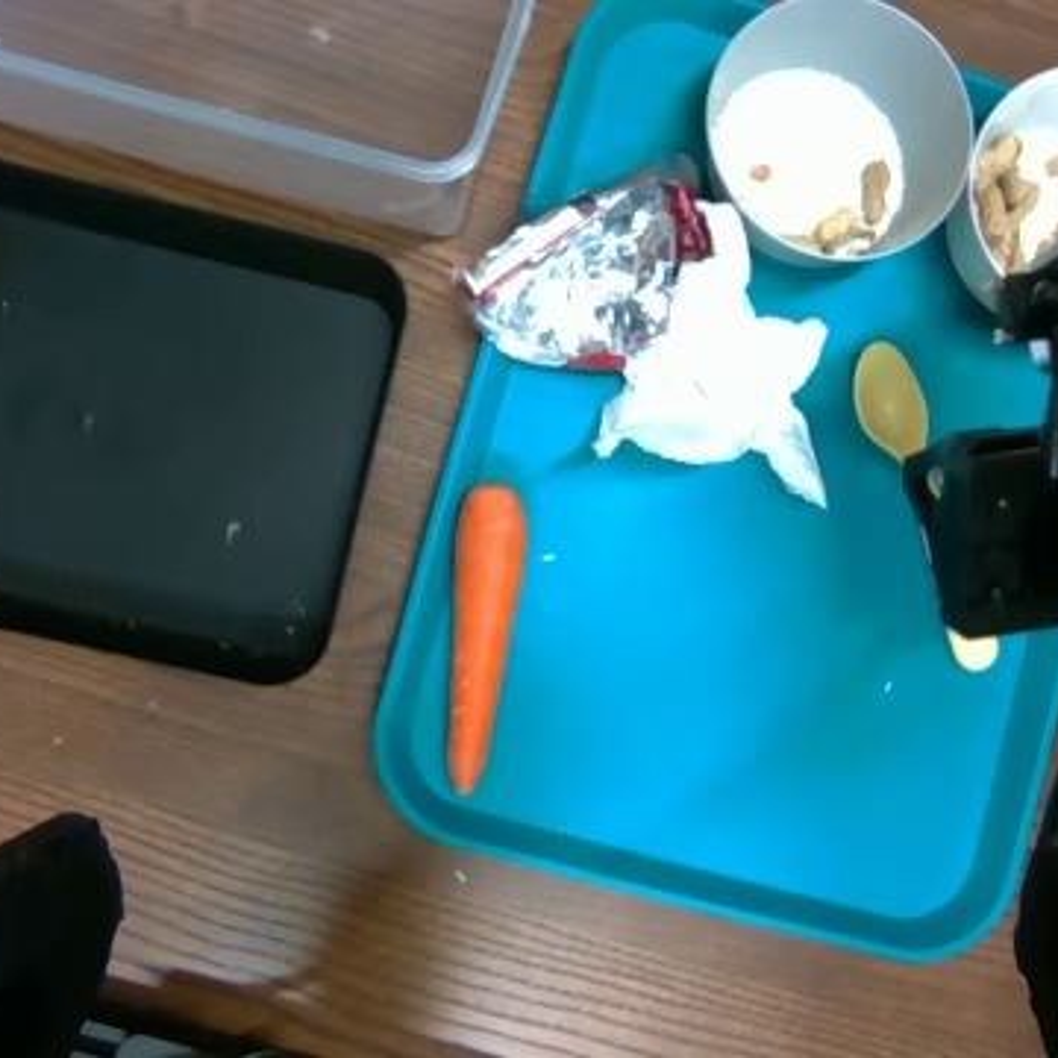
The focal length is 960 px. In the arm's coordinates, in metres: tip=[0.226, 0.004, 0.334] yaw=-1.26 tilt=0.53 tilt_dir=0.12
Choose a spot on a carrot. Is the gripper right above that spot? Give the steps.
Carrot: pixel (483, 627)
Where the gripper would land: (482, 653)
Offset right in the picture ~ 0.001 m
Offset up in the picture ~ 0.011 m
Picture right, in the arm's axes = (cos(yaw), sin(yaw)) = (cos(-1.26), sin(-1.26)) = (0.306, -0.952)
Picture up, in the arm's axes = (-sin(yaw), cos(yaw)) = (0.952, 0.306)
Move = offset right * picture right + offset up * picture up = 0.001 * (0.306, -0.952) + 0.011 * (0.952, 0.306) = (0.011, 0.002) m
Goal = tip + move = (0.226, 0.004) + (0.011, 0.002) = (0.237, 0.006) m
Distance to move = sqrt(0.011**2 + 0.002**2) = 0.011 m
Lined up (within 0.02 m)? 0.011 < 0.02, so yes
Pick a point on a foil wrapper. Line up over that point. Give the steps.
Foil wrapper: pixel (592, 265)
Where the gripper would land: (482, 653)
Offset right in the picture ~ 0.044 m
Offset up in the picture ~ 0.167 m
Picture right, in the arm's axes = (cos(yaw), sin(yaw)) = (cos(-1.26), sin(-1.26)) = (0.306, -0.952)
Picture up, in the arm's axes = (-sin(yaw), cos(yaw)) = (0.952, 0.306)
Move = offset right * picture right + offset up * picture up = 0.044 * (0.306, -0.952) + 0.167 * (0.952, 0.306) = (0.172, 0.009) m
Goal = tip + move = (0.226, 0.004) + (0.172, 0.009) = (0.398, 0.013) m
Distance to move = sqrt(0.172**2 + 0.009**2) = 0.172 m
Lined up already (within 0.02 m)? 0.172 >= 0.02, so no
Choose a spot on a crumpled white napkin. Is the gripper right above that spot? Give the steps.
Crumpled white napkin: pixel (721, 383)
Where the gripper would land: (482, 653)
Offset right in the picture ~ 0.102 m
Offset up in the picture ~ 0.119 m
Picture right, in the arm's axes = (cos(yaw), sin(yaw)) = (cos(-1.26), sin(-1.26)) = (0.306, -0.952)
Picture up, in the arm's axes = (-sin(yaw), cos(yaw)) = (0.952, 0.306)
Move = offset right * picture right + offset up * picture up = 0.102 * (0.306, -0.952) + 0.119 * (0.952, 0.306) = (0.144, -0.061) m
Goal = tip + move = (0.226, 0.004) + (0.144, -0.061) = (0.370, -0.057) m
Distance to move = sqrt(0.144**2 + (-0.061)**2) = 0.156 m
Lined up (within 0.02 m)? 0.156 >= 0.02, so no
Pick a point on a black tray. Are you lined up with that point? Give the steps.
Black tray: pixel (39, 398)
Where the gripper would land: (482, 653)
Offset right in the picture ~ -0.197 m
Offset up in the picture ~ 0.109 m
Picture right, in the arm's axes = (cos(yaw), sin(yaw)) = (cos(-1.26), sin(-1.26)) = (0.306, -0.952)
Picture up, in the arm's axes = (-sin(yaw), cos(yaw)) = (0.952, 0.306)
Move = offset right * picture right + offset up * picture up = -0.197 * (0.306, -0.952) + 0.109 * (0.952, 0.306) = (0.043, 0.221) m
Goal = tip + move = (0.226, 0.004) + (0.043, 0.221) = (0.269, 0.225) m
Distance to move = sqrt(0.043**2 + 0.221**2) = 0.225 m
Lined up (within 0.02 m)? 0.225 >= 0.02, so no
